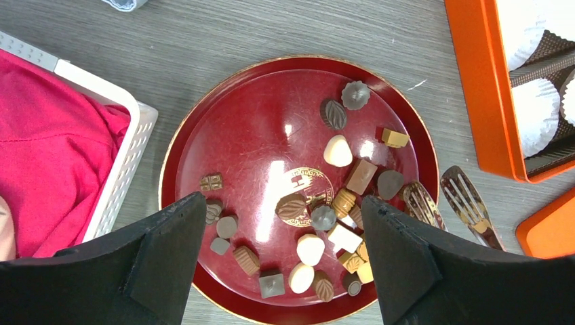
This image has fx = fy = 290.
Operator: In the picture, would the white basket at (90, 84) be moved right or left to get to the orange lid at (546, 231)?
Robot: right
Operator: The chocolate at (246, 258) needs to end up where the orange lid at (546, 231) is; how far left/right, up/down and forward/back should it go by the camera's axes? Measure in m. Positive means left and up and forward.
Robot: -0.384, +0.014, +0.063
Operator: If the robot picked up the chocolate at (246, 258) and carried it over to the plate at (252, 135), would it move up or down in the image?
Robot: up
Operator: Which way in the image, up or down, should the robot move the white basket at (90, 84) to put it at the chocolate at (246, 258)?
Robot: down
Operator: Suppose the gripper extends 0.32 m forward. Do the fingertips end up beyond the point level with the plate at (252, 135)? Write 1 for yes and 0 for no.
Robot: 1
Operator: On the image's horizontal axis, does the white basket at (90, 84) fall left or right of the plate at (252, 135)?
Robot: left
Operator: In comparison to the white basket at (90, 84), how is the plate at (252, 135) placed relative to the camera: farther or closer?
Robot: farther
